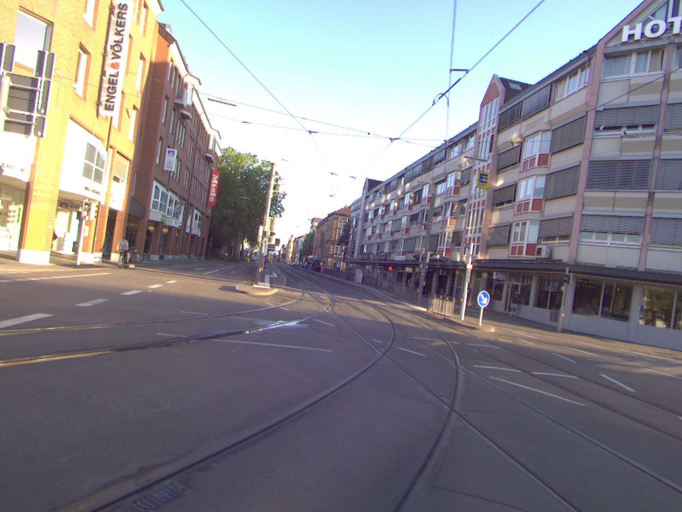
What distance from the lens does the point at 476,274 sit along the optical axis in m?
36.7

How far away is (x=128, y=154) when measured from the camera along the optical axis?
27024mm

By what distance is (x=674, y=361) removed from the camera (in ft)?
55.7

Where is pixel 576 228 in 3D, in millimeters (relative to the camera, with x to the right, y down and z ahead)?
(13645, -1527, 24873)

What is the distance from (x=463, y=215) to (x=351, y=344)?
113ft

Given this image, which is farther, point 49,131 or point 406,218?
point 406,218

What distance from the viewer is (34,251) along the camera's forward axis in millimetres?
17772

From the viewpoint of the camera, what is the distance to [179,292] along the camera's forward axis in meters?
14.4

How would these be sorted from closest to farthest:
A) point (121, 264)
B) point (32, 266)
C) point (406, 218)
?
1. point (32, 266)
2. point (121, 264)
3. point (406, 218)

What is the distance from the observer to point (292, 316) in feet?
38.8

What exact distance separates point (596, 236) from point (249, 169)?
60956mm

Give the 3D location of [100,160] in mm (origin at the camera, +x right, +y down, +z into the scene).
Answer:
(-12544, -4802, 21779)

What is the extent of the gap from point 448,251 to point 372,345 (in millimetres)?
34896

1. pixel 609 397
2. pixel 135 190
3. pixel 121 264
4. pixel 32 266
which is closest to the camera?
pixel 609 397

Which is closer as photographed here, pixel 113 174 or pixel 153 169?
pixel 113 174

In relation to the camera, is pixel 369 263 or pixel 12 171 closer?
pixel 12 171

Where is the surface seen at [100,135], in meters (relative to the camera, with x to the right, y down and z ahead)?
(-12.89, -6.22, 22.40)

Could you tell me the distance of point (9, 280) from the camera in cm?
1156

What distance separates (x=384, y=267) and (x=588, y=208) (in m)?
37.8

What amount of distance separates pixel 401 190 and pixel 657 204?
126 feet

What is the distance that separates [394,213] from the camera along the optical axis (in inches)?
2466

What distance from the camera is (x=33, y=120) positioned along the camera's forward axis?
14.6 metres

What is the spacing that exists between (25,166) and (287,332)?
15319 mm
